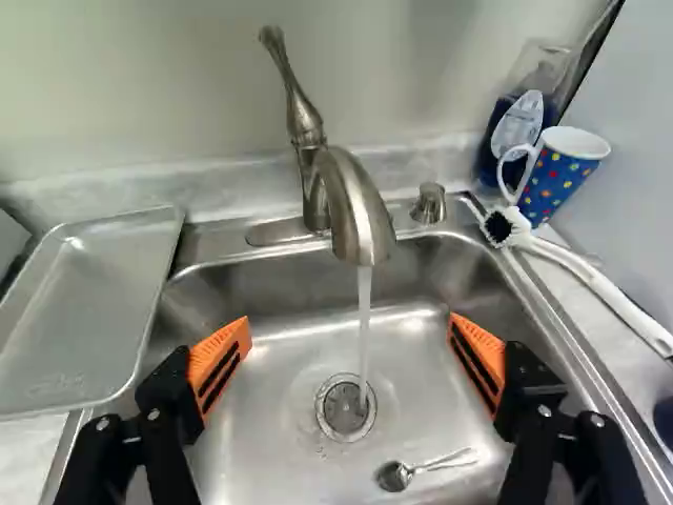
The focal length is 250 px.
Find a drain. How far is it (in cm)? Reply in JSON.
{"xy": [344, 421], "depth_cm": 45.2}
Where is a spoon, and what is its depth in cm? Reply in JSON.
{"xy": [393, 476], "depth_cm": 40.1}
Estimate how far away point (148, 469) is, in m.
0.08
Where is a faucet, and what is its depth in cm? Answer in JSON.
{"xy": [342, 199], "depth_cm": 18.9}
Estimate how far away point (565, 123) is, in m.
0.40
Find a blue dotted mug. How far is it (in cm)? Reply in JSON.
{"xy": [566, 155], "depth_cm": 33.0}
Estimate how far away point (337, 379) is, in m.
0.49
